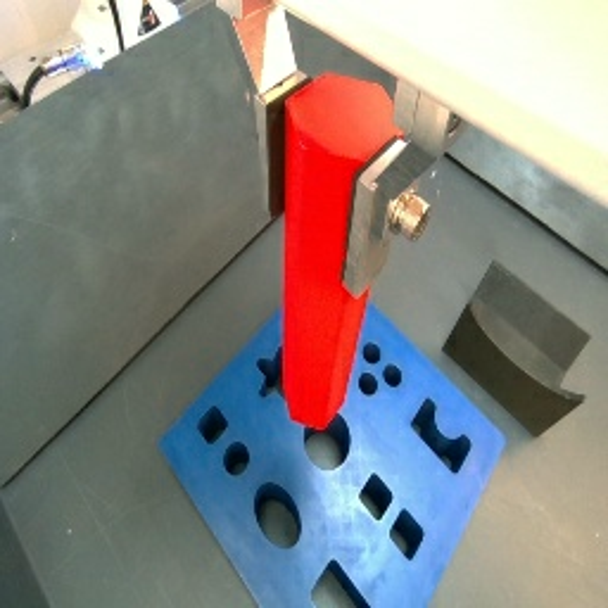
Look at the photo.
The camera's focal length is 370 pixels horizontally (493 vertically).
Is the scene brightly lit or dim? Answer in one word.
Bright
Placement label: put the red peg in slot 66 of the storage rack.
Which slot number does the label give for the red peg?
Slot 66
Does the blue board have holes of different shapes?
Yes, the blue board has holes of several different shapes.
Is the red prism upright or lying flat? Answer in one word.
Upright
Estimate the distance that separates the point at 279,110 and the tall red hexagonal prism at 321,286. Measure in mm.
55
